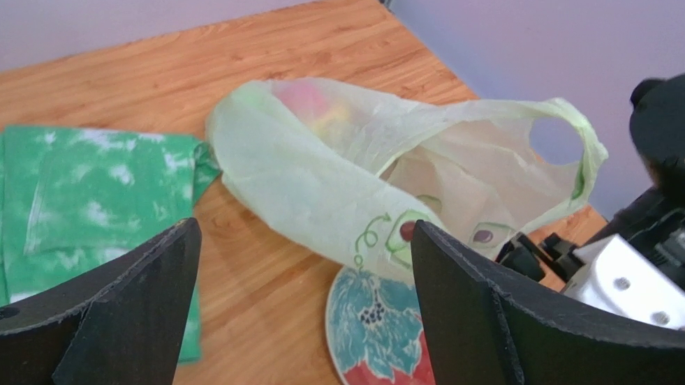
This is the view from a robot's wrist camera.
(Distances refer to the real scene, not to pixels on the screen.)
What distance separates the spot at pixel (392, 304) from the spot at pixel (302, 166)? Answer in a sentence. The vector from the spot at pixel (392, 304) to the spot at pixel (302, 166) has a length of 22.3 cm.
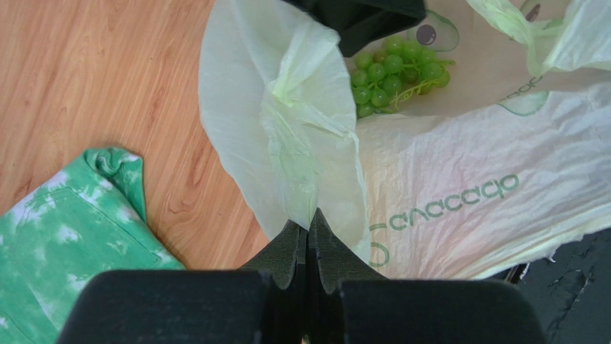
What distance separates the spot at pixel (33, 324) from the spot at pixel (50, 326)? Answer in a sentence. The vector from the spot at pixel (33, 324) to the spot at pixel (50, 326) has a length of 2.6 cm.
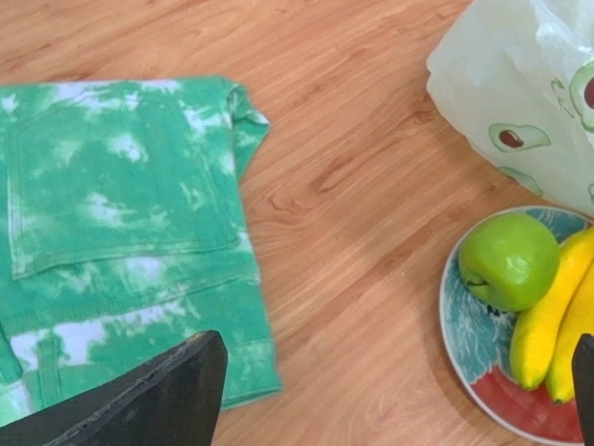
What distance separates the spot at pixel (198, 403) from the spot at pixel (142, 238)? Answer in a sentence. The vector from the spot at pixel (198, 403) to the spot at pixel (142, 238) has a length of 38.0 cm.
